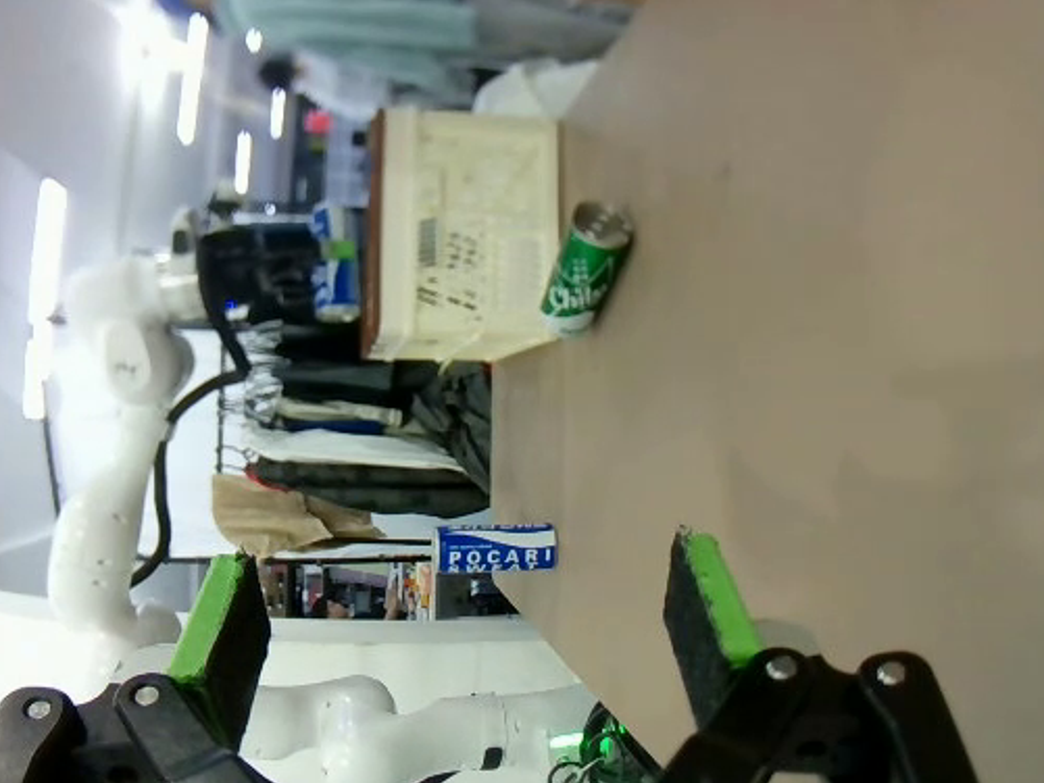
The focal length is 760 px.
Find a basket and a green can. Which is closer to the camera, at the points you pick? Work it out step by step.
Basket: at (463, 215), depth ≈ 81.1 cm
Green can: at (597, 244), depth ≈ 60.9 cm
Compare the depths: 60.9 < 81.1
Closer: green can
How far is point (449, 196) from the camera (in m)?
0.81
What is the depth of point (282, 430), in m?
2.05
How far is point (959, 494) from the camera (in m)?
0.24
